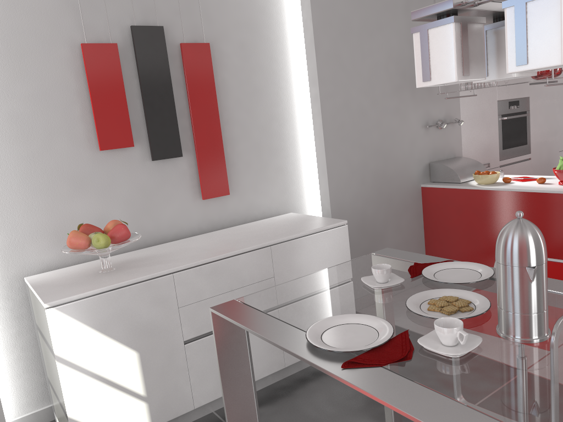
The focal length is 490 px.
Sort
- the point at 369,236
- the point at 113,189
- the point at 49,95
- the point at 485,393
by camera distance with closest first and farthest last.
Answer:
the point at 485,393 → the point at 49,95 → the point at 113,189 → the point at 369,236

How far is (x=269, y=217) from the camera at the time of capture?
361 centimetres

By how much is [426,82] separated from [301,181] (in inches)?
108

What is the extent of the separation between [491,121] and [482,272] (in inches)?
145

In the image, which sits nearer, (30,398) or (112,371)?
(112,371)

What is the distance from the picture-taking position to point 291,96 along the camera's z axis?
3.63 meters

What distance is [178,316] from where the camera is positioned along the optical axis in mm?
2508

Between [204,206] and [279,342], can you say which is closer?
[279,342]

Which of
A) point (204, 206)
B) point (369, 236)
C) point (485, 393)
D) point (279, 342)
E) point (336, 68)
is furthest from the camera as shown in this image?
point (369, 236)

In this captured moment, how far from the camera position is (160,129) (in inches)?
119

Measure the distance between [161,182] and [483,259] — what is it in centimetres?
255

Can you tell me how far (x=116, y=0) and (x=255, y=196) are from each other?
1524 millimetres

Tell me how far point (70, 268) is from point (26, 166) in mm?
607

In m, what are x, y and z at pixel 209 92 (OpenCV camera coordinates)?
(-0.47, -0.78, 3.19)

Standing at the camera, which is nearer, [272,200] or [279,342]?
[279,342]

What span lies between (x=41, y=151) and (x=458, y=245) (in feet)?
10.4

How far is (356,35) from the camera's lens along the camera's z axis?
368cm

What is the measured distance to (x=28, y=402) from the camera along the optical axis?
9.06 feet

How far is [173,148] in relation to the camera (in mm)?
3073

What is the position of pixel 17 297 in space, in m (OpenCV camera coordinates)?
(-1.46, 0.48, 2.69)

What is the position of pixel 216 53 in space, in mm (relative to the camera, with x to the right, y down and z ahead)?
(-432, -1053, 3258)

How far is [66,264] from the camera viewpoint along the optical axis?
2821 mm

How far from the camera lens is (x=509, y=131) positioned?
496cm
